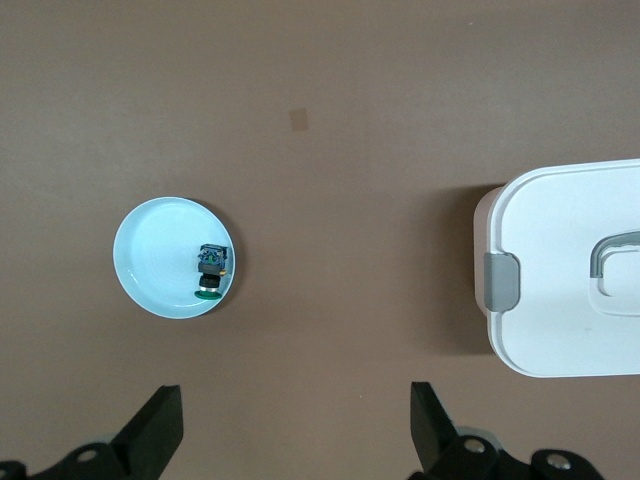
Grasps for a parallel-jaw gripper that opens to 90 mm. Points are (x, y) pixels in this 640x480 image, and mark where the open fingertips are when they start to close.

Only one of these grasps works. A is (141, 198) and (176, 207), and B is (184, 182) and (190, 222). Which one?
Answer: B

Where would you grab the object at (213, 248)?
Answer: [[194, 257], [244, 264]]

